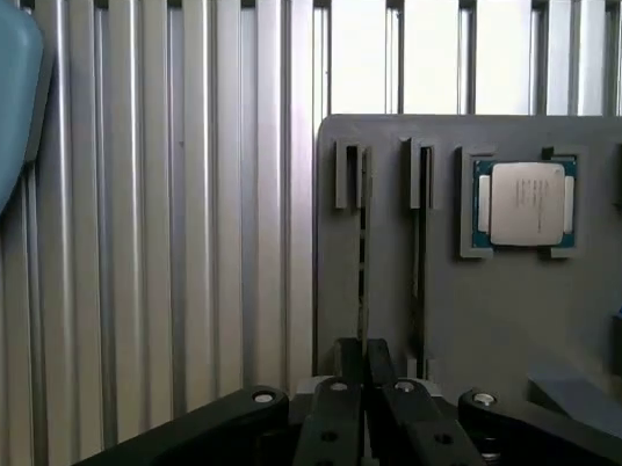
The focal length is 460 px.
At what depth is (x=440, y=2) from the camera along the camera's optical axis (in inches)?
9.56

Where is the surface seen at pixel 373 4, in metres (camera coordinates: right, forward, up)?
(0.034, 0.244, 0.125)

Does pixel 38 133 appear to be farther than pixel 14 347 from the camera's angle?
No

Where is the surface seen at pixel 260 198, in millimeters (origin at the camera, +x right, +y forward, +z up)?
(-28, 252, 19)

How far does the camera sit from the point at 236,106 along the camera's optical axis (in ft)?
0.820

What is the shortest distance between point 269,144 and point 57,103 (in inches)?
4.66

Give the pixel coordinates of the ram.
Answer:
(361, 272)

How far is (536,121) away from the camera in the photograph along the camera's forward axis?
0.781ft

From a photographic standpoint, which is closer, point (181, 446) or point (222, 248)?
point (181, 446)

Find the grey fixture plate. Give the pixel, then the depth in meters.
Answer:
(474, 319), 0.245 meters

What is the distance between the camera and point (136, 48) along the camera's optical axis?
24.9cm

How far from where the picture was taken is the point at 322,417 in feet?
0.307

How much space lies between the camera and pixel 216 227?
0.835 feet

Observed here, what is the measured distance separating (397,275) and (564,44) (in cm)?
15.7

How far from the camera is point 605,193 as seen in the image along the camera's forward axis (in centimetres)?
23.9

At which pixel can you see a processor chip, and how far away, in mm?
(525, 204), 226 mm

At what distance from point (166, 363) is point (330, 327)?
9.4cm

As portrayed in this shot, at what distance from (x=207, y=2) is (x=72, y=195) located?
13.0cm

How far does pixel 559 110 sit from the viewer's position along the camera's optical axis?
243 millimetres

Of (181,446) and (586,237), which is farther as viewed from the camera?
(586,237)
